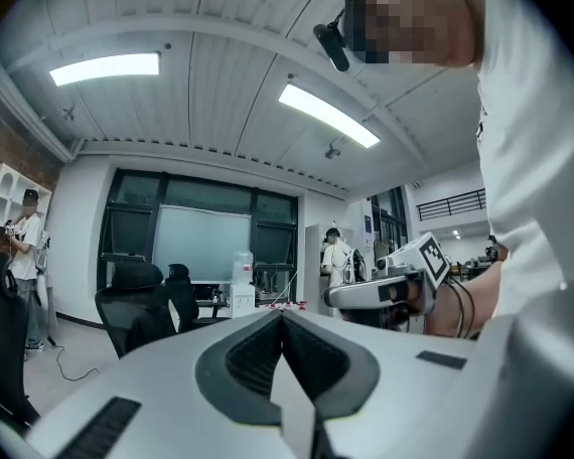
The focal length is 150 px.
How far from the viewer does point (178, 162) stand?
204.2 centimetres

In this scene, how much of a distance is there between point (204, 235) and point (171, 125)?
1791mm

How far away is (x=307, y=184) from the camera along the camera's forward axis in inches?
123.44

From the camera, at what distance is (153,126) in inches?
57.45

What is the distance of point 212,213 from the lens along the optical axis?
2.54 m

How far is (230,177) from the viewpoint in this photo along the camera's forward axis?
8.366 feet

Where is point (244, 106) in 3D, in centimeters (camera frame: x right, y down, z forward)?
(-47.6, -145.6, 147.4)

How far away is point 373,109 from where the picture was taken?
125.7 centimetres

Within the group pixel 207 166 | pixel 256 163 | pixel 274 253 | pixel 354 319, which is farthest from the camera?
pixel 274 253

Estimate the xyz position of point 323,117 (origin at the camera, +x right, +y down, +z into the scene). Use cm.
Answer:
(36.6, -108.7, 128.3)

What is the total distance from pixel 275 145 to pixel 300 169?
2.688 feet

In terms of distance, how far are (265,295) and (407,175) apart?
3566 millimetres

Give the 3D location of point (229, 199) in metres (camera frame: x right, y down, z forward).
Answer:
(-1.116, -0.587, 2.804)

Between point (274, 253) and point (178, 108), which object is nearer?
point (178, 108)

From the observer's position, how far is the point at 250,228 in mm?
2839

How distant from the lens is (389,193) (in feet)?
19.54

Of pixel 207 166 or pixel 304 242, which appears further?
pixel 304 242

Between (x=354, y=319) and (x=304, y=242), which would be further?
(x=304, y=242)

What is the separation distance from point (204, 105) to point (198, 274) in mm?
2477

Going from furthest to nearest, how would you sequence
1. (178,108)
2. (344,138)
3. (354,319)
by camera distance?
1. (344,138)
2. (178,108)
3. (354,319)

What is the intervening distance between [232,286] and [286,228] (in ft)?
5.35

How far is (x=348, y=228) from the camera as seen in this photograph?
2.96m

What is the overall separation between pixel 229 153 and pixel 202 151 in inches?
17.34
